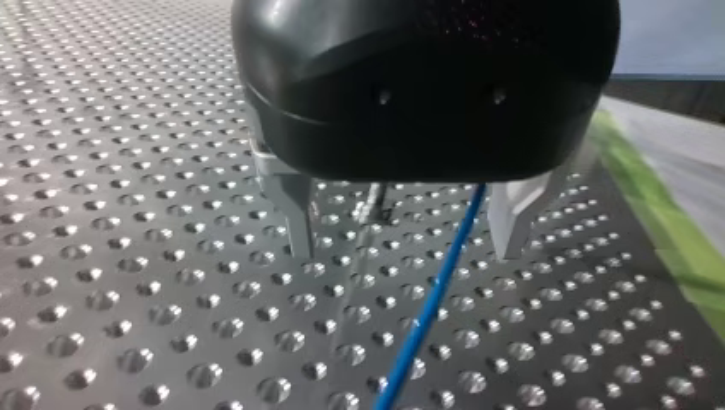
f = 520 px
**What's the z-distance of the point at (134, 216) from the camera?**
0.206 meters

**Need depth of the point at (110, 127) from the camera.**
0.270 meters

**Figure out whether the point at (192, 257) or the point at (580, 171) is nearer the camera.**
the point at (192, 257)

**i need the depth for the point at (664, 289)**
0.245 meters

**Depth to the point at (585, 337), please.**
0.200 meters

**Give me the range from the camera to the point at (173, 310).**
0.167 meters

